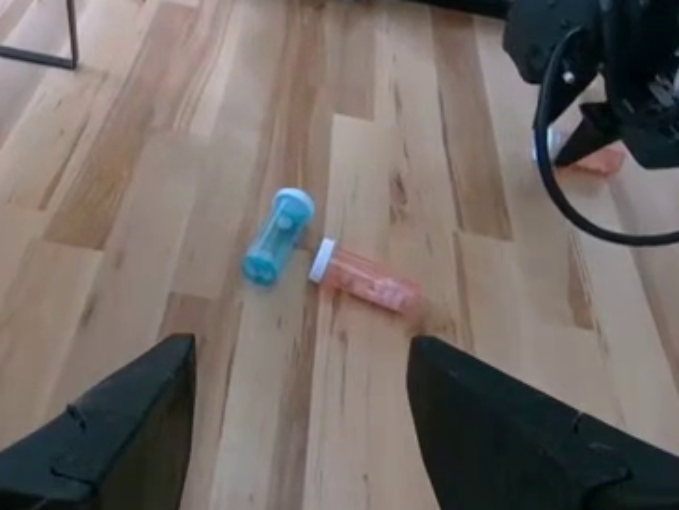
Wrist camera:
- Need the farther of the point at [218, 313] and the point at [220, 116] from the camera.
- It's the point at [220, 116].
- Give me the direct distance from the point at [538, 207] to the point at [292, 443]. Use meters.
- The distance is about 0.266 metres.
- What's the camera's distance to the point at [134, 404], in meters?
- Roughly 0.072 metres.
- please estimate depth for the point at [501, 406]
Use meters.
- Approximately 0.080 metres.
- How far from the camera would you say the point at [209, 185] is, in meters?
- Close to 0.400 metres.
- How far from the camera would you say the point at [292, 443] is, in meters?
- The point at [292, 443] sits about 0.304 metres away.
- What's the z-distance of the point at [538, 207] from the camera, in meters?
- Maybe 0.465 metres.
